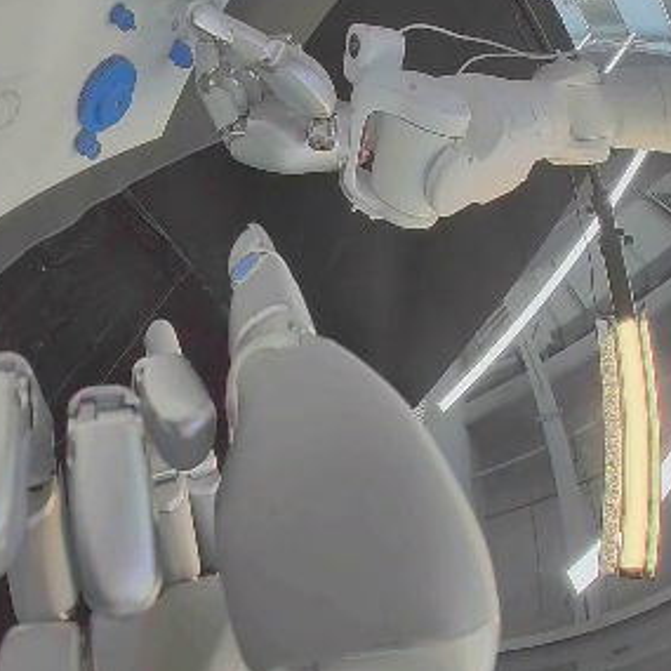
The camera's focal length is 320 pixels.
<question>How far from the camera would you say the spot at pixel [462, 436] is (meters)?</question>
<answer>Estimated at 2.79 meters.</answer>
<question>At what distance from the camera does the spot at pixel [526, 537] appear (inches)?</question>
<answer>Roughly 94 inches.</answer>
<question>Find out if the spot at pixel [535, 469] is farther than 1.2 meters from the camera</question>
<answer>yes</answer>
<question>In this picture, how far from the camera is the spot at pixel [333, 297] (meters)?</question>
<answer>Roughly 1.18 meters from the viewpoint.</answer>
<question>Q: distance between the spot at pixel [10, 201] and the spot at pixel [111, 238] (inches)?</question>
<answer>Approximately 28 inches.</answer>
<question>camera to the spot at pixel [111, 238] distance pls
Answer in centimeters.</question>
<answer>It's roughly 76 centimeters from the lens.</answer>
